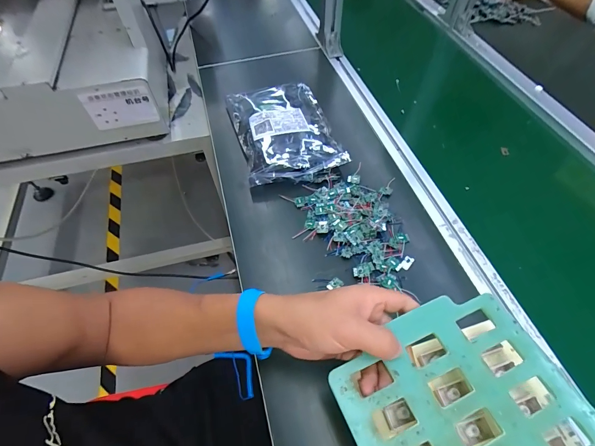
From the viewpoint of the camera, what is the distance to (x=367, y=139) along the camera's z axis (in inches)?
23.24

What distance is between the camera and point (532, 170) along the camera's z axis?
0.802 m

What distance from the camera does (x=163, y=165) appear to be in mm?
1429

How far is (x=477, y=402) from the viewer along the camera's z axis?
25.1 centimetres

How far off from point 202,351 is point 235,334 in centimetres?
5.2

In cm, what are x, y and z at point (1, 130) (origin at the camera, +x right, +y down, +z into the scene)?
(-55.8, -17.5, 59.1)

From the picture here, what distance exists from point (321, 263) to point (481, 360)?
221 millimetres

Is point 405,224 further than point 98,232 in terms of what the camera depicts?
No

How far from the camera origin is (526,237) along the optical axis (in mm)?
844

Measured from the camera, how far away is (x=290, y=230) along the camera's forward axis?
0.474m

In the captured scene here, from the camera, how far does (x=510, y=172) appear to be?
854 millimetres

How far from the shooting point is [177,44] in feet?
2.947

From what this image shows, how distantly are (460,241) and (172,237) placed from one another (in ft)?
3.585

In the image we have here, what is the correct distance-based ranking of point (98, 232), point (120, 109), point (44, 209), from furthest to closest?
point (44, 209)
point (98, 232)
point (120, 109)

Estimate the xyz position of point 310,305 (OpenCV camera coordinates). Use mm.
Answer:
(12, 74, 280)

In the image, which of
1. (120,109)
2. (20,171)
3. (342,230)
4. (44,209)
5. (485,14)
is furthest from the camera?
(44,209)

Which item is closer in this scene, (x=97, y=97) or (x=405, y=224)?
(x=405, y=224)

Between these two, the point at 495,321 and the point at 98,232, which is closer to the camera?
the point at 495,321

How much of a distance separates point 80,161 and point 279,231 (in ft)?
1.715

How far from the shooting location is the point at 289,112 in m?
0.568

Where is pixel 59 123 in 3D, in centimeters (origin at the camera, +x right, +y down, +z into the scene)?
(-45.8, -19.1, 60.3)

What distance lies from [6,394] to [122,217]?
4.381ft

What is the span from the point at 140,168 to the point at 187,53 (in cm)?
75.3
